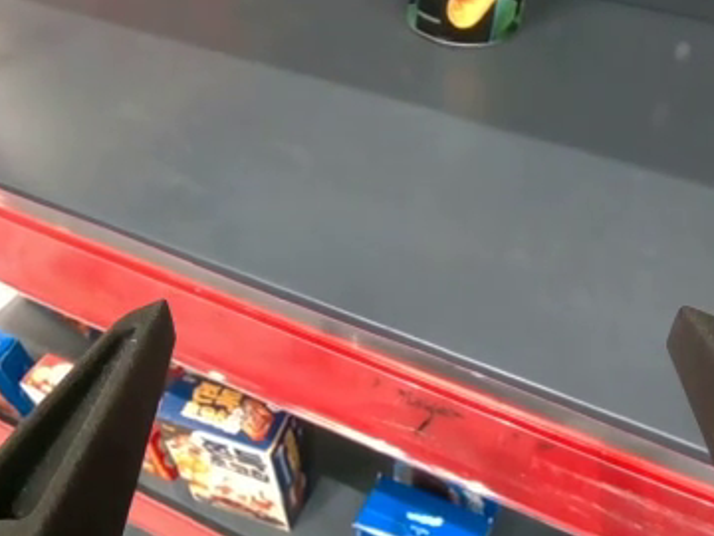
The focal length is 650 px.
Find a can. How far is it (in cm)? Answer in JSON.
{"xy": [476, 18], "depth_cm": 35.1}
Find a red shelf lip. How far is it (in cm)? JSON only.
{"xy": [595, 491], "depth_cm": 22.8}
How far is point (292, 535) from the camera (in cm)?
61.0
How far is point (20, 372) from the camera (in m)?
0.659
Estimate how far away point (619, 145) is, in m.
0.318
